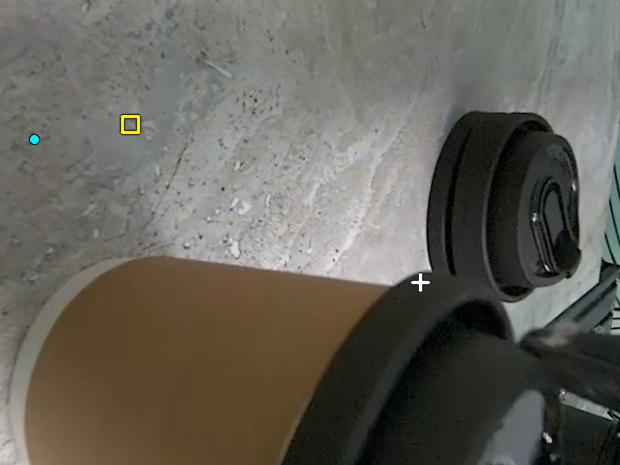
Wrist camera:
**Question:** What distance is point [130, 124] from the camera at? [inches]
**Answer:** 7 in.

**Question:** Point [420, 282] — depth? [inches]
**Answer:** 4 in.

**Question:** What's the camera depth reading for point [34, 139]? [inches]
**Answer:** 6 in.

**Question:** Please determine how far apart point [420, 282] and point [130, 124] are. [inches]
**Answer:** 4 in.

